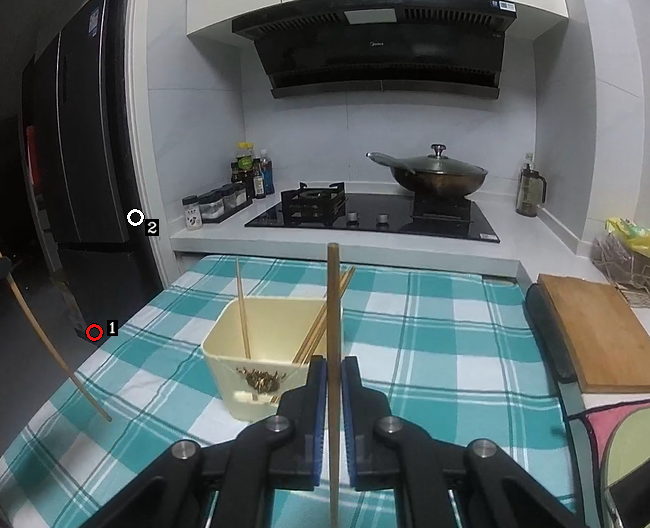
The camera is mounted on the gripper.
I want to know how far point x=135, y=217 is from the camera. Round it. Roughly 33 inches.
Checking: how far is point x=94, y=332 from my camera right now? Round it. It's about 55 inches away.
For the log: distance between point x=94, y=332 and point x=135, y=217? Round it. About 44 inches.
